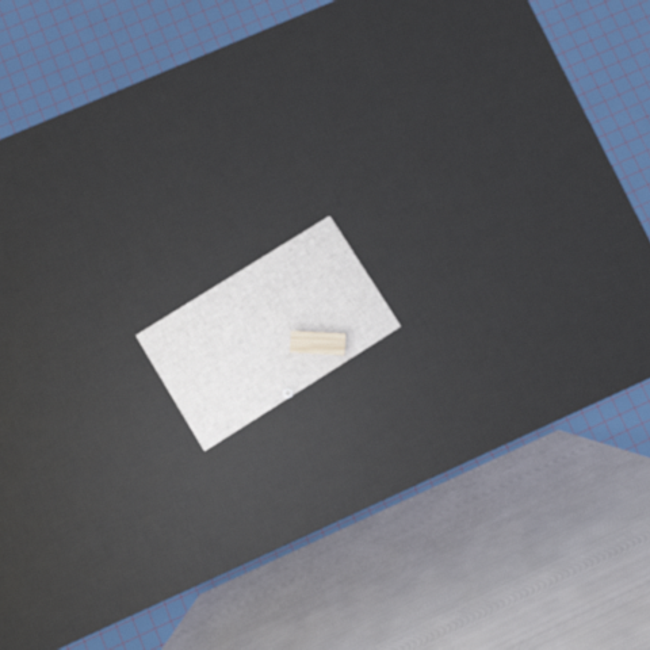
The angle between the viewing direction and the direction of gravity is 6°.
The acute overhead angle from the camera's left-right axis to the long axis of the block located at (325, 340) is 3°.
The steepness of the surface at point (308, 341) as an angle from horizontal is 0°.
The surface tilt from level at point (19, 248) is 0°.
